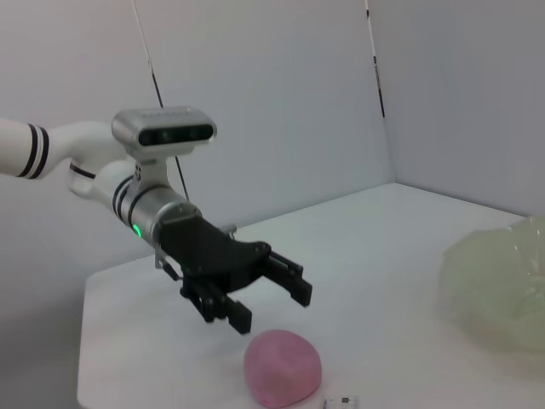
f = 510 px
- distance camera to the point at (404, 186): 100 centimeters
- depth of the point at (462, 20): 72 centimeters
- distant one of the point at (490, 320), the point at (489, 151): the point at (489, 151)
- estimated 3D distance, the point at (490, 320) to the point at (111, 262): 68 centimeters
- distant one of the point at (469, 12), the point at (111, 262): the point at (111, 262)
- sensor-to-point at (238, 310) distance: 41 centimeters
